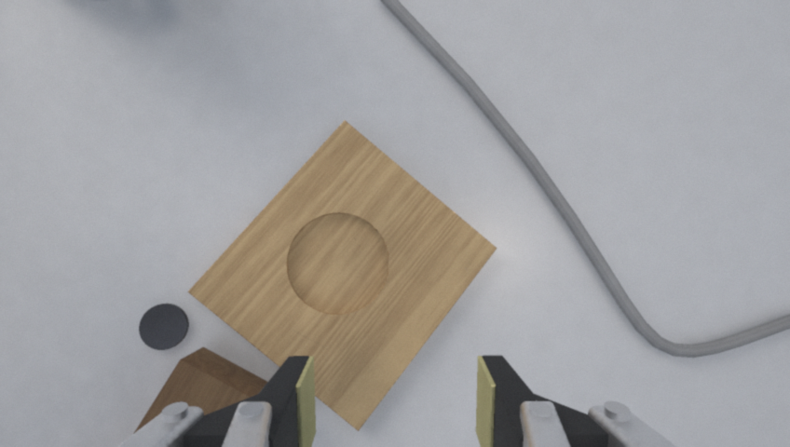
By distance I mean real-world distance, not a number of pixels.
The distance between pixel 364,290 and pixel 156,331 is 0.092 metres.
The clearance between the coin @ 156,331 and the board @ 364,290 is 0.009 metres.
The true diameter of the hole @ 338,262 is 0.047 metres.
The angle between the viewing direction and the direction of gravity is 10 deg.
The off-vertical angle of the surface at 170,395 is 90 deg.
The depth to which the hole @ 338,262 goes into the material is 0.004 metres.
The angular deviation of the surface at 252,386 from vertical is 0 deg.
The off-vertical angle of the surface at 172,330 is 90 deg.
